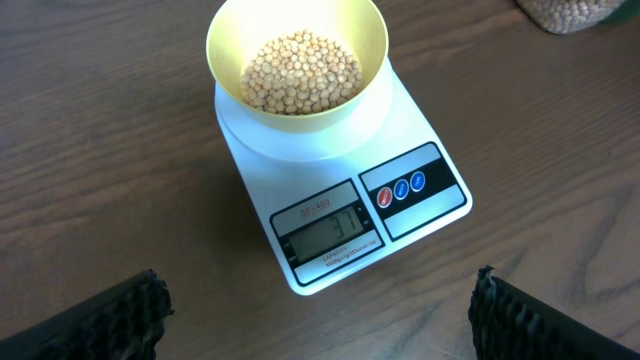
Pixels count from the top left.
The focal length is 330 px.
I want to know how far pixel (28, 146) is from the camera. Answer in cm. Round it.
Its depth is about 28cm.
Give the depth of pixel (364, 309) relative to the camera. Answer in cm. Round it.
Estimated at 23cm.
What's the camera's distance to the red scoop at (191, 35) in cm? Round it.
I'd need a view that shows the red scoop, and this one doesn't.
